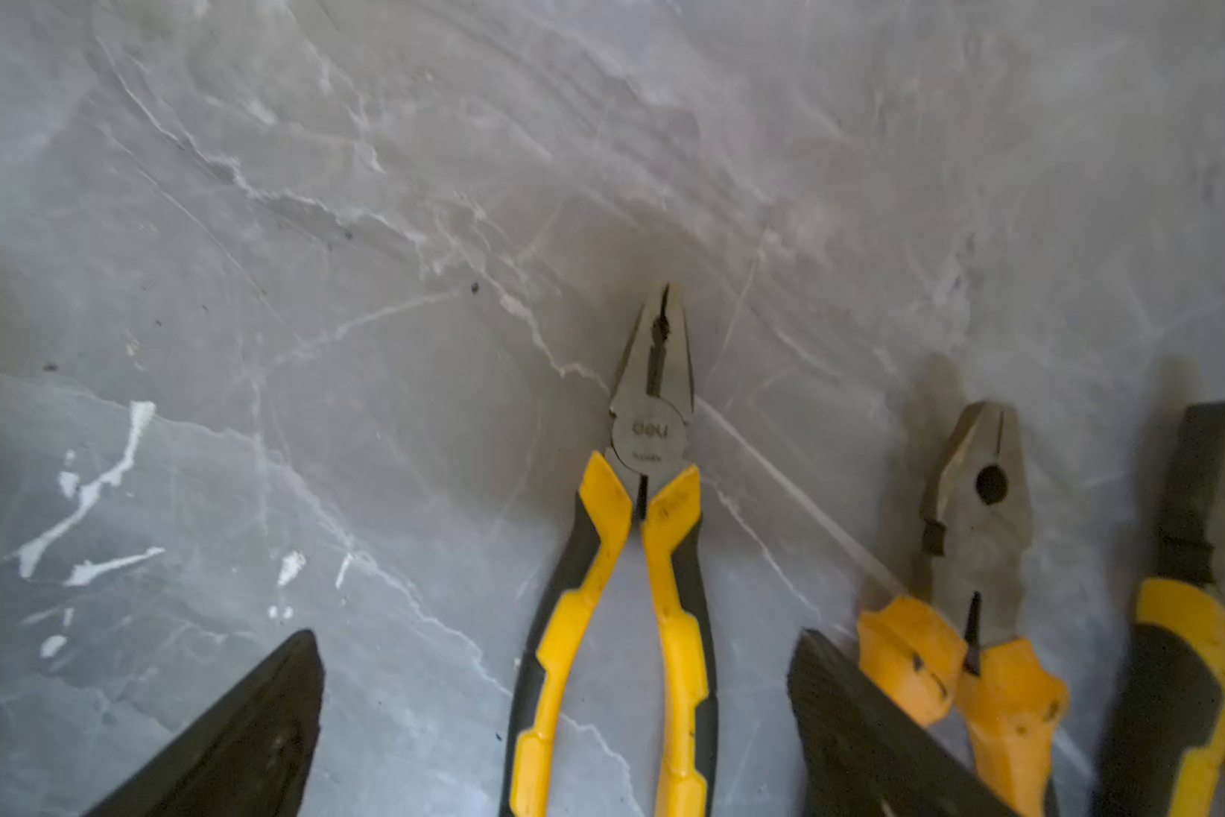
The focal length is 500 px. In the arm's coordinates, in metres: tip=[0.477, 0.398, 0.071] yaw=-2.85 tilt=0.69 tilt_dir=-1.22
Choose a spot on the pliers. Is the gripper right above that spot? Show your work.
Pliers: pixel (935, 669)
Going straight down, the gripper lands at: (554, 608)
Error right in the image ≈ 0.098 m
Error up in the image ≈ -0.012 m
Image right, in the arm's axes = (cos(yaw), sin(yaw)) = (cos(-2.85), sin(-2.85)) = (-0.958, -0.287)
Image up, in the arm's axes = (-sin(yaw), cos(yaw)) = (0.287, -0.958)
Move = error right × image right + error up × image up = 0.098 × (-0.958, -0.287) + (-0.012) × (0.287, -0.958) = (-0.097, -0.017) m
Goal = tip + move = (0.477, 0.398) + (-0.097, -0.017) = (0.380, 0.381) m
Length of the move = √((-0.097)² + (-0.017)²) = 0.098 m
Lined up (within 0.02 m)? 0.098 ≥ 0.02, so no
